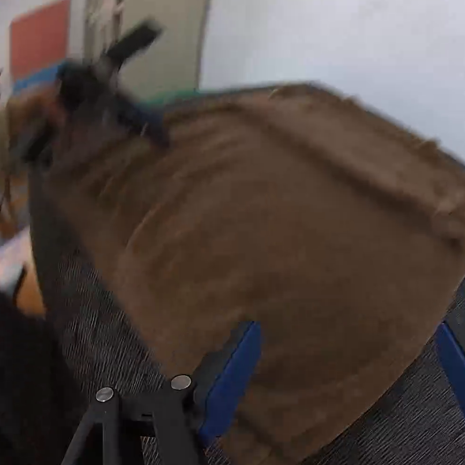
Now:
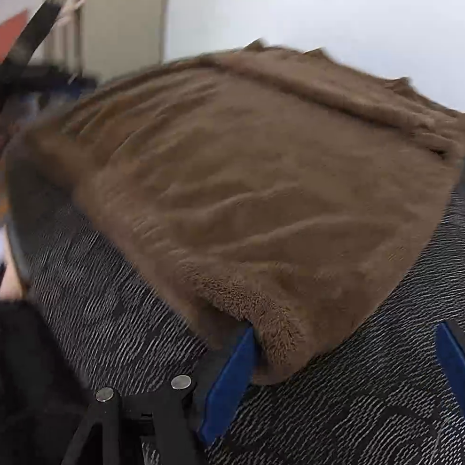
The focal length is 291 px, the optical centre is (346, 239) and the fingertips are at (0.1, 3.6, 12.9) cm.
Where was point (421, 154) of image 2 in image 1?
[434, 245]
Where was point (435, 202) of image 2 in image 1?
[435, 310]
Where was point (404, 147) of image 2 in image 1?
[419, 236]
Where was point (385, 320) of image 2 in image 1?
[382, 413]
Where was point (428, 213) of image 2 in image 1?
[426, 323]
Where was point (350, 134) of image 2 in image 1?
[368, 220]
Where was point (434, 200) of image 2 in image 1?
[435, 307]
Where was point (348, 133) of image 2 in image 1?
[366, 218]
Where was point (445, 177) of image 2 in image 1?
[452, 276]
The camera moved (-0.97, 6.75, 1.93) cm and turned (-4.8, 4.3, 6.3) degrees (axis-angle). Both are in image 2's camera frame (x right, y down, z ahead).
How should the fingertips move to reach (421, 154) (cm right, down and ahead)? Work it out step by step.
In image 1: (434, 245)
Lens distortion: too large to triangulate
Depth by eye ≈ 32.6 cm
Right of the camera ≈ 8.9 cm
Down from the camera ≈ -10.1 cm
Offset = (right, down, depth) - fingertips = (8.9, -10.1, 32.6) - (0.1, 3.6, 12.9) = (8.8, -13.7, 19.7) cm
Between the fingers? no
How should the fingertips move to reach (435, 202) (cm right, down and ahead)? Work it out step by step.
In image 1: (435, 310)
Lens distortion: small
Without the rotation = (435, 310) rotated by (4.8, -4.3, -6.3) degrees = (416, 275)
Parallax in y = 275 - 202 = 73 px
Pixels from centre = 275 - 239 = 36 px
Depth = (focal length × move down - pixels from centre × move ahead) / parallax = (291 × 6.75 - 36 × 1.93) / 73 = (1964.25 - 69.48) / 73 = 1894.77 / 73 = 26.0 cm
Right of the camera ≈ 8.2 cm
Down from the camera ≈ -3.4 cm
Offset = (right, down, depth) - fingertips = (8.2, -3.4, 26.0) - (0.1, 3.6, 12.9) = (8.1, -7.0, 13.1) cm
Between the fingers? no
